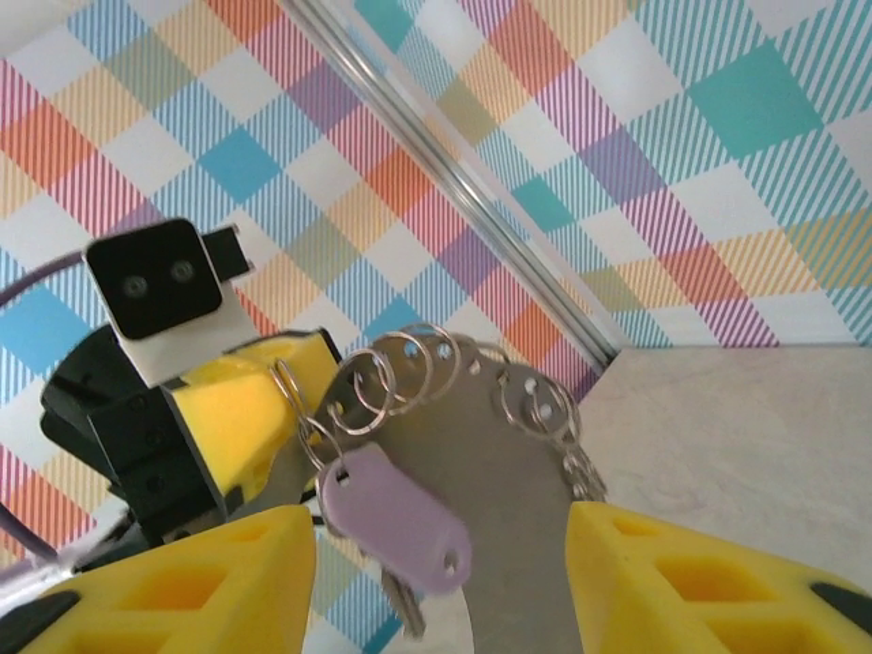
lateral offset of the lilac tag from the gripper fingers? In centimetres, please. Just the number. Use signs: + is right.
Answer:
-1.0
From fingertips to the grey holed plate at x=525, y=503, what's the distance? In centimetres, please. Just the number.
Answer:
6.2
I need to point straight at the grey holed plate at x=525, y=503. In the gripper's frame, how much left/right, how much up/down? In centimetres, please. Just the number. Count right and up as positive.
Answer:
(2.5, -3.6)
